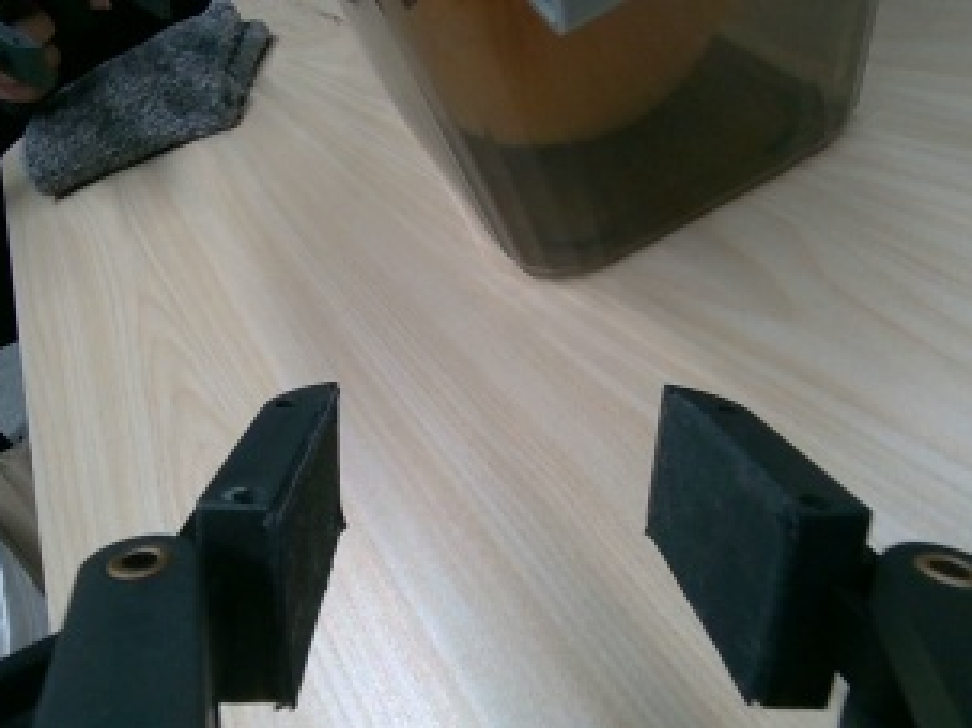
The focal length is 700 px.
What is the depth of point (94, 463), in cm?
27.3
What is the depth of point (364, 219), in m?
0.31
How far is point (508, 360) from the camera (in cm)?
22.3
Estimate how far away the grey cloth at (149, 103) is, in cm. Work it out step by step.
Actual span ≈ 18.0 cm
Endpoints: (30, 168), (270, 39)
Apparent span = √((270 − 30)² + (168 − 39)²) = 272 px
Depth = focal length × actual span / apparent span = 700 × 18.0 / 272 = 46.3 cm
